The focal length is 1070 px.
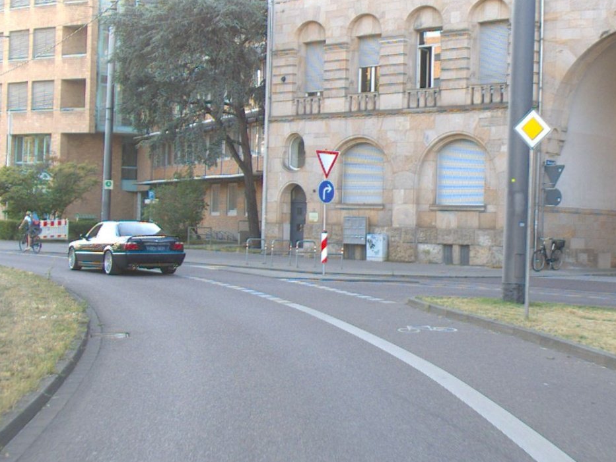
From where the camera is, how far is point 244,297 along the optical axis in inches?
857

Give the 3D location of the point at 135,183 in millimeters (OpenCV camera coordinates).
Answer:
(-12770, -3406, 80923)

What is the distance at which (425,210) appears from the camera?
39.7 metres

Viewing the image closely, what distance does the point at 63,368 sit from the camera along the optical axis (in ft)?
34.6

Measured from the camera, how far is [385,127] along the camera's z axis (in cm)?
4082

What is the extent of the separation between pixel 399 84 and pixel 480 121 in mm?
4050

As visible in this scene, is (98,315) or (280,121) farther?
(280,121)

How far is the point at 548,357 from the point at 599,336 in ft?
6.67

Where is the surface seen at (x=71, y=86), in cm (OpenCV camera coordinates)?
(-1634, -957, 7611)

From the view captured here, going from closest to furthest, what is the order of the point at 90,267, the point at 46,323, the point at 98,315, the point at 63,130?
the point at 46,323
the point at 98,315
the point at 90,267
the point at 63,130

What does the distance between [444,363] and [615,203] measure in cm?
3039

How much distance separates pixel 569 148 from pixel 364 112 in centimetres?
829

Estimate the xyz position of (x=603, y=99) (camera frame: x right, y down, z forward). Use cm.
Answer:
(1092, -464, 3852)

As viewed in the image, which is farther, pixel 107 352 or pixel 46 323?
pixel 46 323

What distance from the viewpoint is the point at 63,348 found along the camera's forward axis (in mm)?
12048

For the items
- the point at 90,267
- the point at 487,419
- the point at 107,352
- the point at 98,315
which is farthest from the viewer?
the point at 90,267

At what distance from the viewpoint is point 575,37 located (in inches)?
1395

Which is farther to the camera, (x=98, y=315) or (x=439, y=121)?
(x=439, y=121)

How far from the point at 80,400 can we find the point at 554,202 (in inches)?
1122

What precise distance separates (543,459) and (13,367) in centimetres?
563

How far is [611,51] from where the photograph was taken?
36700mm

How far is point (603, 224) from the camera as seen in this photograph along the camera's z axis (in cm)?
3916

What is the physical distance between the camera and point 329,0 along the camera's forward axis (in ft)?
141
